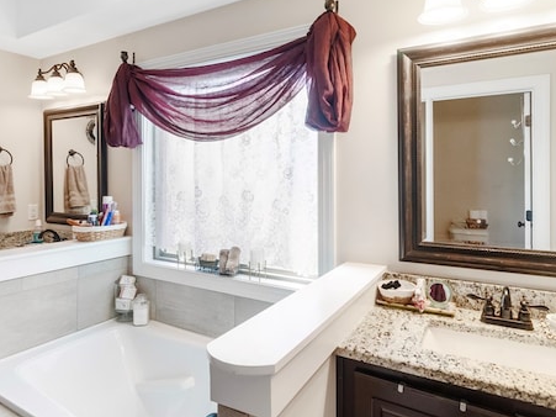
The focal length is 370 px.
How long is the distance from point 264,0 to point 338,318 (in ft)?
5.48

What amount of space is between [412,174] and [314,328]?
900 mm

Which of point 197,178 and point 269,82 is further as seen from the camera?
point 197,178

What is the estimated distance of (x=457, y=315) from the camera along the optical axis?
58.0 inches

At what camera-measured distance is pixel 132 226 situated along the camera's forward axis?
2.57 meters

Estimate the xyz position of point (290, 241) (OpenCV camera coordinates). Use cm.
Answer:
(6, 17, 200)

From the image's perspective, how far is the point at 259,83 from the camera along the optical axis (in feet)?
6.07

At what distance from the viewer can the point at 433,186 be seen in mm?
1629

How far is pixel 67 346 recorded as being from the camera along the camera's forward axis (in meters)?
2.14

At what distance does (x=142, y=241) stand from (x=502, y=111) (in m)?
2.16

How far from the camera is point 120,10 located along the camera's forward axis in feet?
6.83

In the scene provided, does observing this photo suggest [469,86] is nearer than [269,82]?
Yes

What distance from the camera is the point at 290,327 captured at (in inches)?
42.8

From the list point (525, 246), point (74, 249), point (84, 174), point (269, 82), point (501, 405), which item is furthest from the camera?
point (84, 174)

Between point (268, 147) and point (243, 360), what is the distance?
1.33 meters

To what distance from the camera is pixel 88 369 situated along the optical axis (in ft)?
7.05

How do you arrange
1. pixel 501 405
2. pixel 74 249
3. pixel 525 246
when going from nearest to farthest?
pixel 501 405
pixel 525 246
pixel 74 249

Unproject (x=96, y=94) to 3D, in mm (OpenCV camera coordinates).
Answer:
(-1316, -830, 2646)

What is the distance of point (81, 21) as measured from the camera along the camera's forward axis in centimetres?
221

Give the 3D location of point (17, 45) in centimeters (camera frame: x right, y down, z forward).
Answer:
(-190, -119, 263)

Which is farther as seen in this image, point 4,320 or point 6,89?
point 6,89

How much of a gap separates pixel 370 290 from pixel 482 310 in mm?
426

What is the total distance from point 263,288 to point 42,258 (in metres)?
1.25
